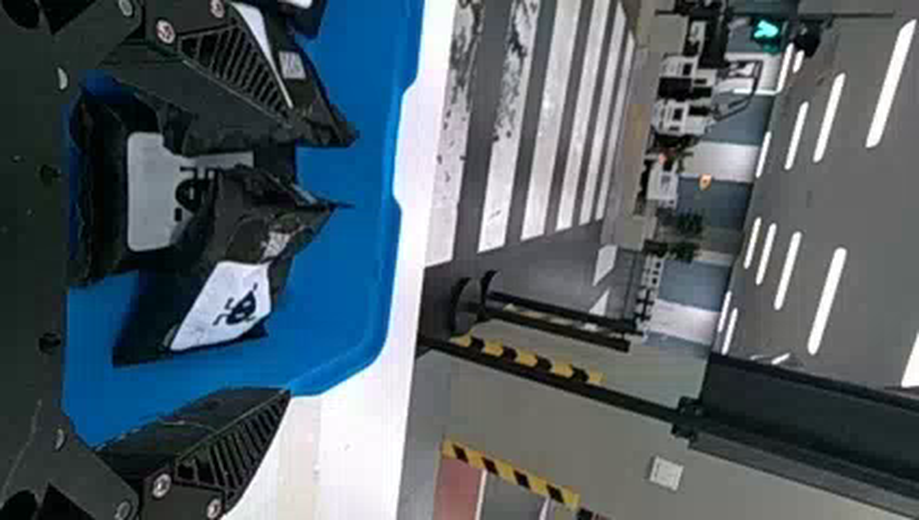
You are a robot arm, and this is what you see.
How big is the black packet at x=204, y=304 along its longest side, in cm? Return JSON.
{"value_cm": 11.0}
